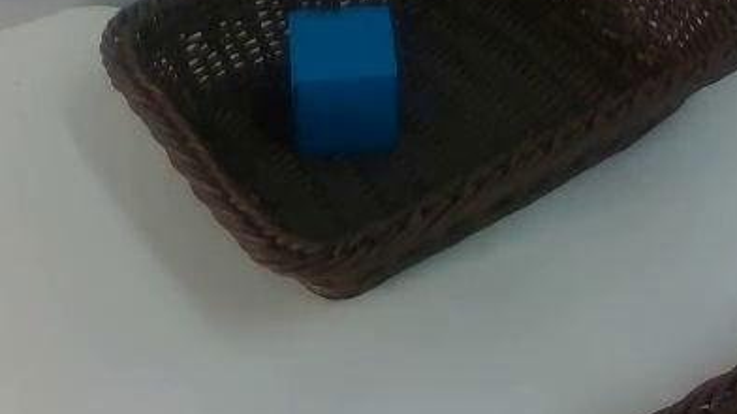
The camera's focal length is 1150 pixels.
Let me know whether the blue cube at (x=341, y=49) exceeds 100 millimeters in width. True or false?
false
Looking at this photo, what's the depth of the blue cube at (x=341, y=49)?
0.544 meters
